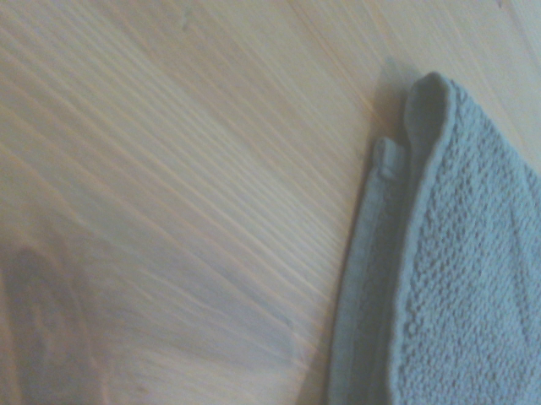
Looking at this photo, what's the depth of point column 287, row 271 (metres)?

roughly 0.167 metres

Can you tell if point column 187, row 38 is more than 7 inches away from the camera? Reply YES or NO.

NO

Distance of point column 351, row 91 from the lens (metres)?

roughly 0.193 metres

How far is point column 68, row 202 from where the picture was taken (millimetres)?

roughly 119 millimetres

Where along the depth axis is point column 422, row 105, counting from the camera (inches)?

roughly 8.2 inches

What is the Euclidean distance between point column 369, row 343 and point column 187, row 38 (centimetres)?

roughly 11.9 centimetres

